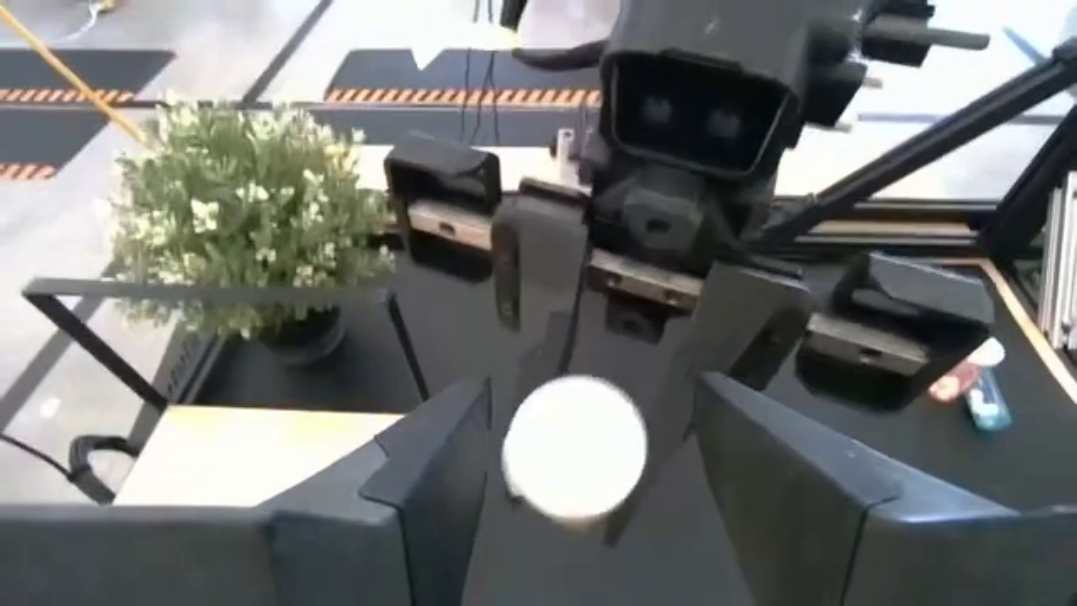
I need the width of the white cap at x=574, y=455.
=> About 2.5 cm
